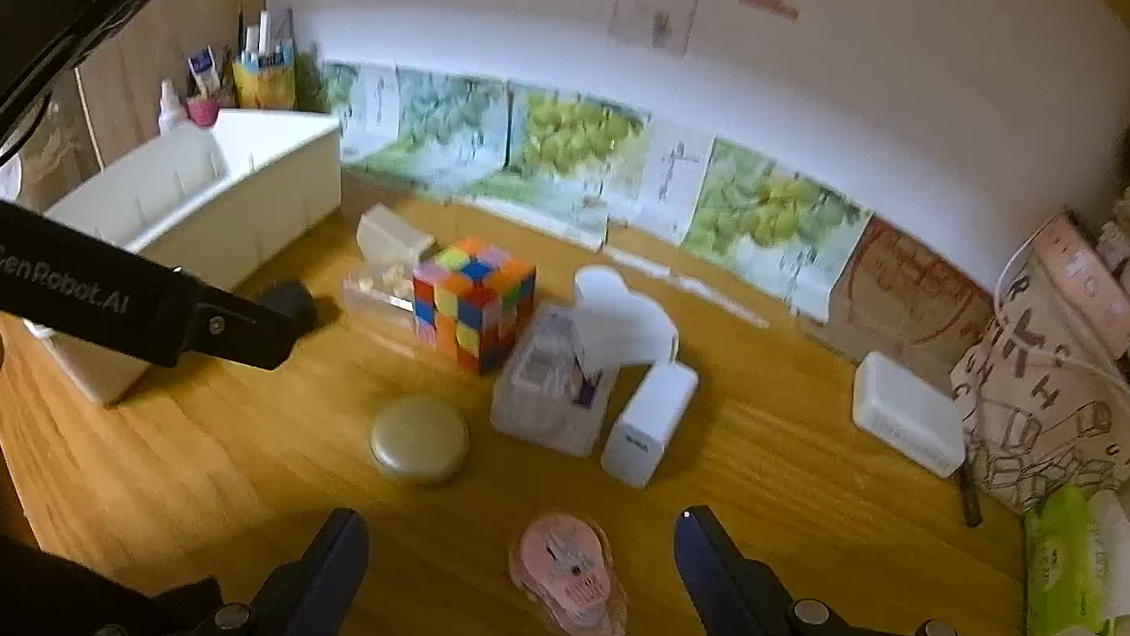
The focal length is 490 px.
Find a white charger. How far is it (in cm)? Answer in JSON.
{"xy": [636, 444], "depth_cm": 23.4}
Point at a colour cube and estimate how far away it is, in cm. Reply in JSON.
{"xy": [474, 293], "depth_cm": 26.7}
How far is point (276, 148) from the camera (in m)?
0.413
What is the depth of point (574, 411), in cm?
24.5
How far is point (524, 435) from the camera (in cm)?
26.2
